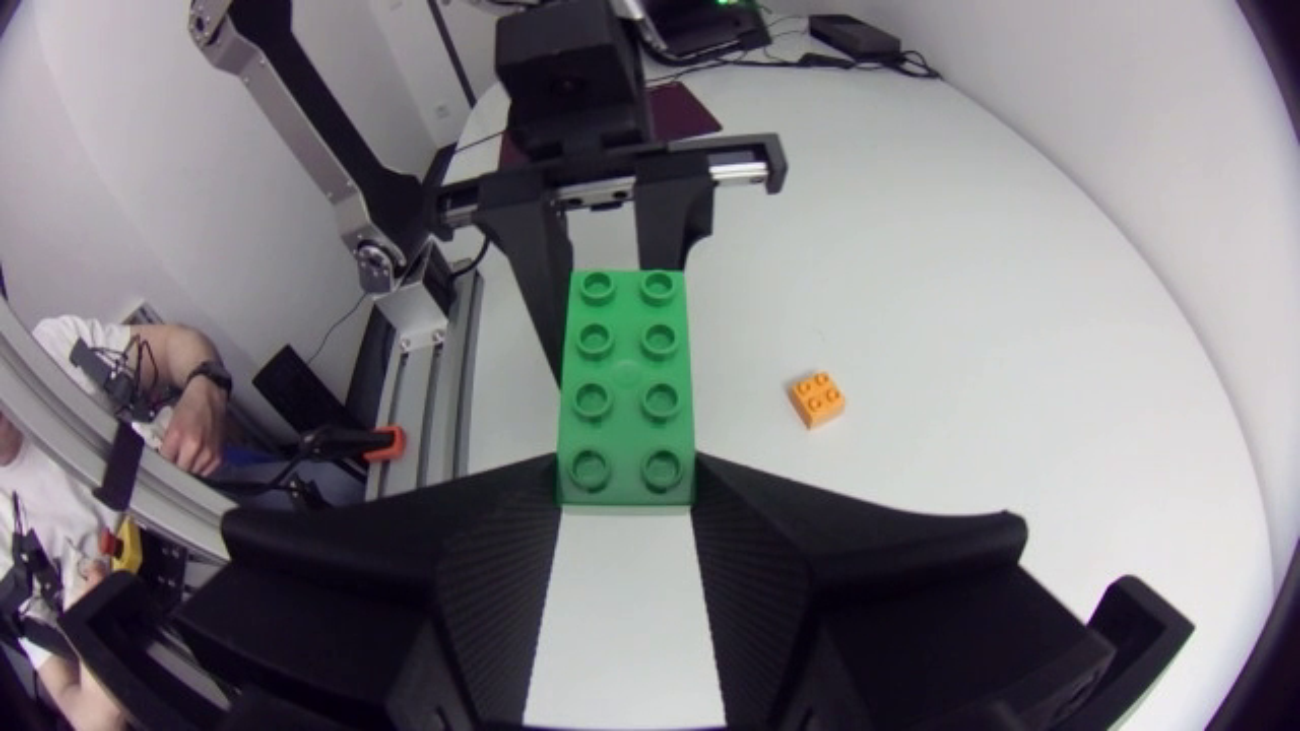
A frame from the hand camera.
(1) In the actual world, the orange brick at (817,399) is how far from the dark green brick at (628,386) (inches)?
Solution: 9.6
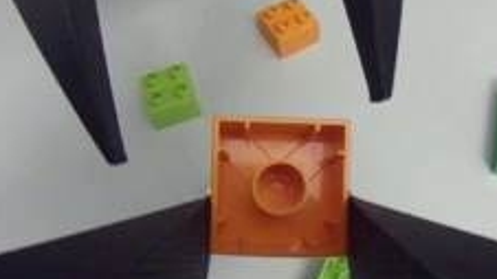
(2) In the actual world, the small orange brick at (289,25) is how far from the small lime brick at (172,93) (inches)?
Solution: 3.5
